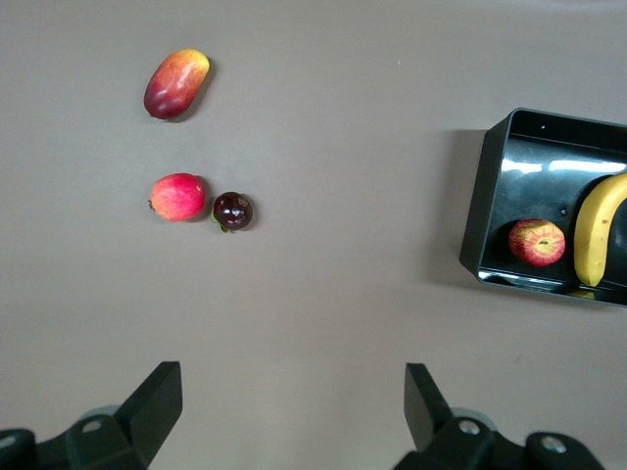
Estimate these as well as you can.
Prompt: Write the position of the banana relative to the camera as x, y, z, in millimetres, using the axes x right, y down, z forward.
Response: 424, -50, 563

Prompt: quick one: x, y, z of the apple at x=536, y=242 from the camera in millimetres? axes x right, y down, z forward.
Response: 322, 5, 552

